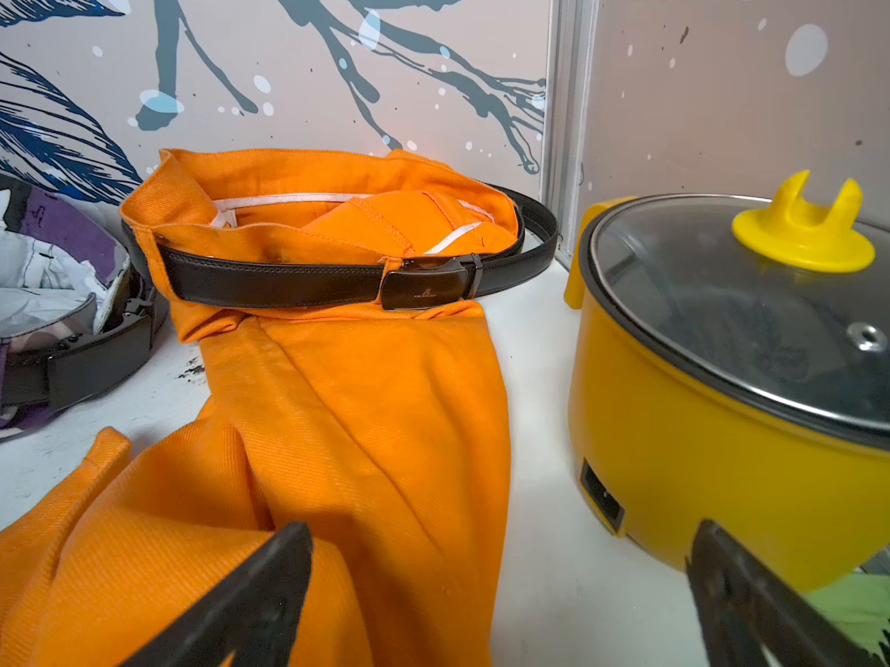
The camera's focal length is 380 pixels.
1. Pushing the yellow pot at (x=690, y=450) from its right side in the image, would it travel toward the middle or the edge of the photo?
the middle
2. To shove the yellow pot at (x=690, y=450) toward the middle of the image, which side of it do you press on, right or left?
right
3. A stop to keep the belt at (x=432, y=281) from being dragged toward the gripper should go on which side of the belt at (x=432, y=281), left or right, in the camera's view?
right
